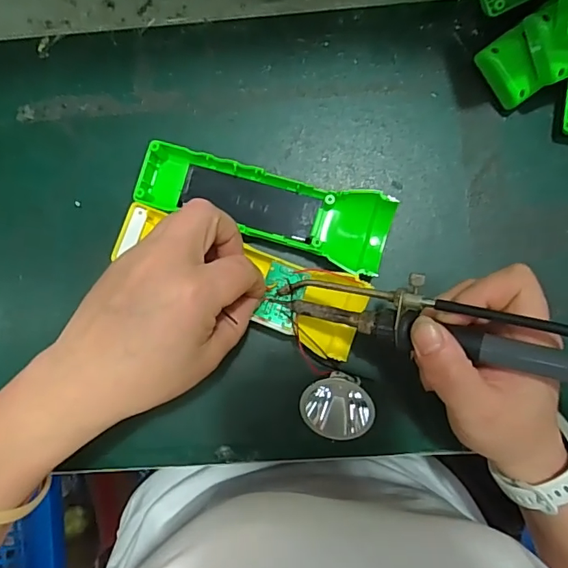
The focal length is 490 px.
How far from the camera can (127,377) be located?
0.22 metres

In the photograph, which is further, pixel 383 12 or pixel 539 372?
pixel 383 12

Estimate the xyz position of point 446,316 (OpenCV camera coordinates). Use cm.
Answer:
(8.1, 1.6, 24.4)

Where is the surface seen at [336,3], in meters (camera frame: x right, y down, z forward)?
(0.035, -0.190, 0.328)

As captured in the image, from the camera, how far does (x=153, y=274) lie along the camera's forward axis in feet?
0.72

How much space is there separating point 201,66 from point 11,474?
0.27 m

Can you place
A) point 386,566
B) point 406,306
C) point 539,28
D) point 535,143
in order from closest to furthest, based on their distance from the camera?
point 386,566, point 406,306, point 539,28, point 535,143

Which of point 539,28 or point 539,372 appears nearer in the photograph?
point 539,372

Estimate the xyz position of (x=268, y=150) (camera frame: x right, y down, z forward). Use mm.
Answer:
(-11, -91, 329)

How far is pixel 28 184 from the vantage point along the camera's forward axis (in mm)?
331

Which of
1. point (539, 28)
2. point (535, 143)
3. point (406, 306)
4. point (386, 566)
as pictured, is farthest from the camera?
point (535, 143)

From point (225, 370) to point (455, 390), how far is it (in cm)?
15.5

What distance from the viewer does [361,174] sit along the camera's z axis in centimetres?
32.3

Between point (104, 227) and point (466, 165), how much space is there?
9.66 inches

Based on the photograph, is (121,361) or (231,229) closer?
(121,361)

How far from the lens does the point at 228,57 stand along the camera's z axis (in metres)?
0.33

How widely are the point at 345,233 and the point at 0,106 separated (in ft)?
0.83

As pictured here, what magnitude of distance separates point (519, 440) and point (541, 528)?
7.3 cm

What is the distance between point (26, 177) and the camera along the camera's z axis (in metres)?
0.33

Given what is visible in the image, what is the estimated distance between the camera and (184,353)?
22.6 cm

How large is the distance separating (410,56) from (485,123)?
0.07m

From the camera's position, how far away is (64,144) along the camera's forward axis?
33.1cm

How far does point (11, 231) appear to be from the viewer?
13.00 inches
